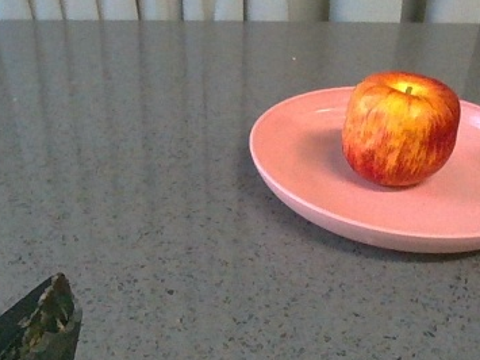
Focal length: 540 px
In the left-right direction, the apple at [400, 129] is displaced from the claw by 8cm right.
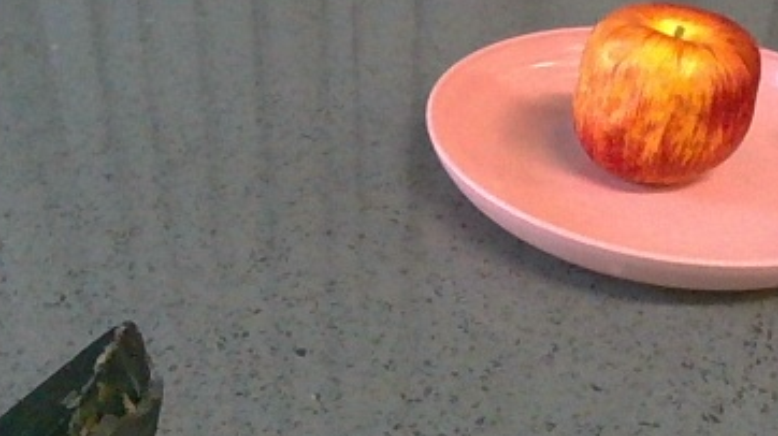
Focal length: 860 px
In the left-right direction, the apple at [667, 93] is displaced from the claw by 8cm right.
